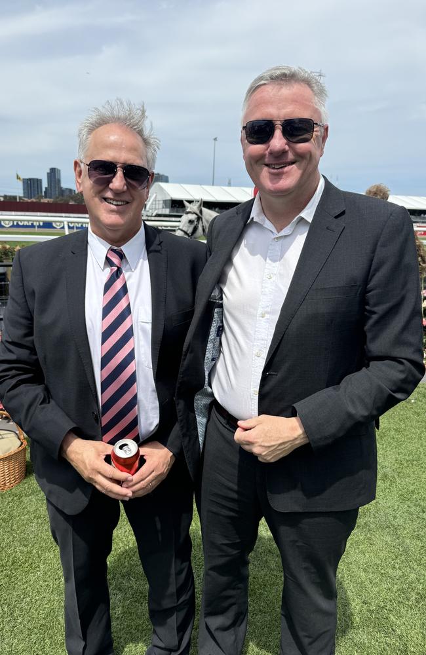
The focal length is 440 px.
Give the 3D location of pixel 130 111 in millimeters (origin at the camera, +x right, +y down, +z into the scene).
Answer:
(-331, -864, 1749)

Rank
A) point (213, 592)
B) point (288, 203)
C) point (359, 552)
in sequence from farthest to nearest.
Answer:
point (359, 552), point (213, 592), point (288, 203)

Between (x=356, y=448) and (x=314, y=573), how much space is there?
0.57 meters

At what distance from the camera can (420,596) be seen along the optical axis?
2.70 metres

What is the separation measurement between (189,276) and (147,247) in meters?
0.22

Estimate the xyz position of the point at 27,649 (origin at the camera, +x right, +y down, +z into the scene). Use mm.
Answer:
(-983, 1704, 2318)

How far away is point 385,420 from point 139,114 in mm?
4462

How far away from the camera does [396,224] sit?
4.99 feet

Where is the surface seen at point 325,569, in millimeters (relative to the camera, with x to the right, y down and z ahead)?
(452, 974, 1763)

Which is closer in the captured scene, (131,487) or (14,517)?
(131,487)

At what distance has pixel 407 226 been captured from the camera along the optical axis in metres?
1.53

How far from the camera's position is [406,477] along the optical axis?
13.0ft

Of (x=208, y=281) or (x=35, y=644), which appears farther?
(x=35, y=644)

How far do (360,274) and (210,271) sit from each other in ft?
2.04

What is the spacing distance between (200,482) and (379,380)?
1.02 metres

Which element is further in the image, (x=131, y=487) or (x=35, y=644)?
(x=35, y=644)

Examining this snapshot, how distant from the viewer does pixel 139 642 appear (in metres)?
2.39

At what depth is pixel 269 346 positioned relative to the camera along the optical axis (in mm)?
1649

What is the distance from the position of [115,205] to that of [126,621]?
231cm

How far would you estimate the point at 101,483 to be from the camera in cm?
169

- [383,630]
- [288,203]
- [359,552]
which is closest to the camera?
[288,203]

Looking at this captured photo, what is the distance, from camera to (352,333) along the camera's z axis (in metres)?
1.57

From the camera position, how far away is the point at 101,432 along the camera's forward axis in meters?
1.81
